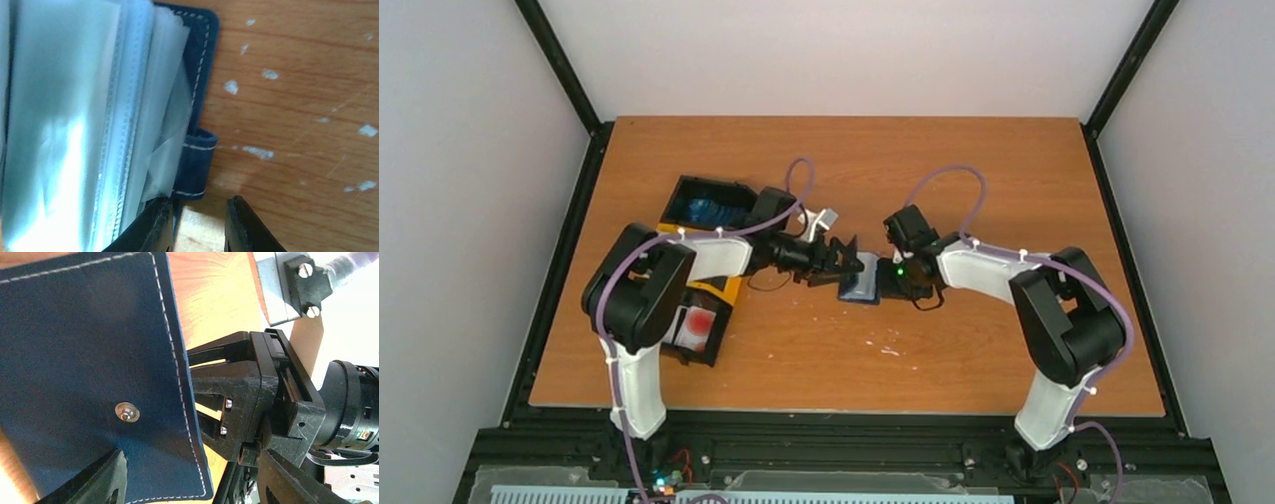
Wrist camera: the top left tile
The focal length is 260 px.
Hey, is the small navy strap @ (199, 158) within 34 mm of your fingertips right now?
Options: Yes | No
Yes
